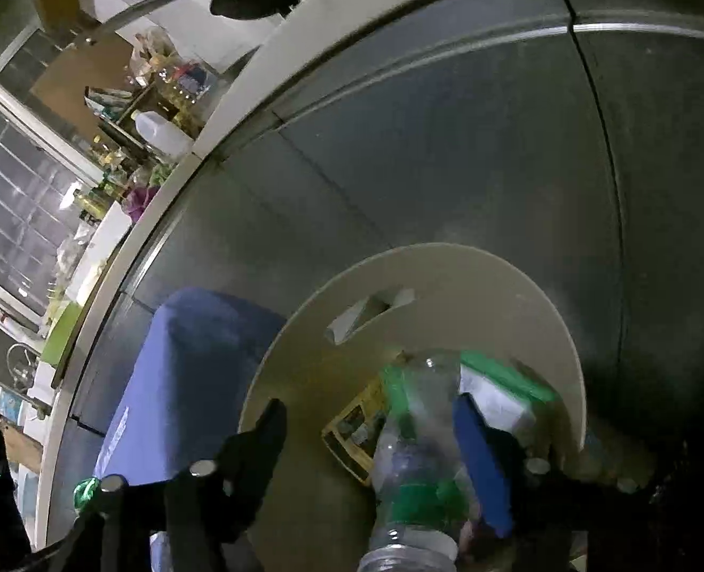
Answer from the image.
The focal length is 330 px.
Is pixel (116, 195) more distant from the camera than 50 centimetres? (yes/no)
yes
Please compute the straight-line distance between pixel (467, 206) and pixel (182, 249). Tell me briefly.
64.8 centimetres
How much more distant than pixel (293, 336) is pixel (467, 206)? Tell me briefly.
Around 6.5 centimetres deeper.
